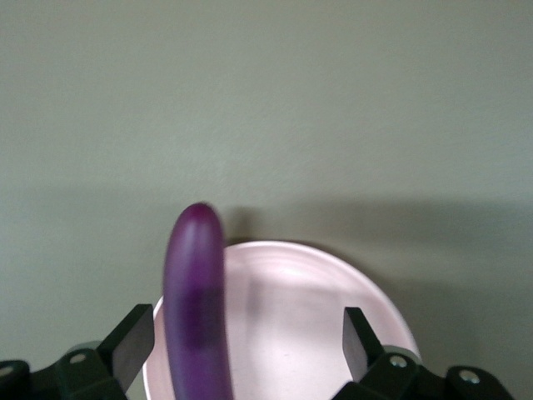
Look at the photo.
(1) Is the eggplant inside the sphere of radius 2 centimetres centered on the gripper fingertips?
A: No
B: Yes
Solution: A
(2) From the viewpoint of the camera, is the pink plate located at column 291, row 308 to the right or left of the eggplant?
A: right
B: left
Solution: A
